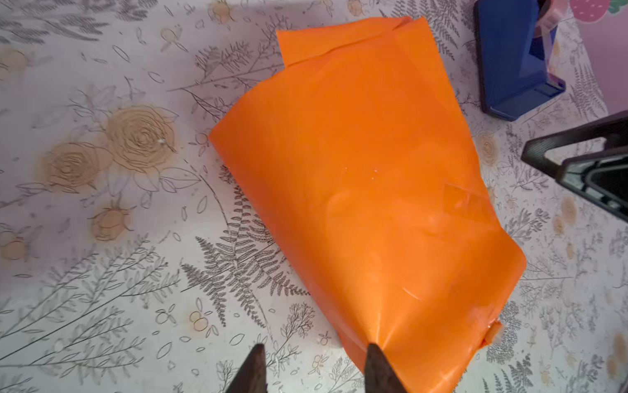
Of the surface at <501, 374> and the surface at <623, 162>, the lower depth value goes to the surface at <623, 162>.
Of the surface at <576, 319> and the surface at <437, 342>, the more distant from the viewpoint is the surface at <576, 319>.
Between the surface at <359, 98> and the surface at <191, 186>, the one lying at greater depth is the surface at <191, 186>.
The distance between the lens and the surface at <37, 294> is 15.4 cm.
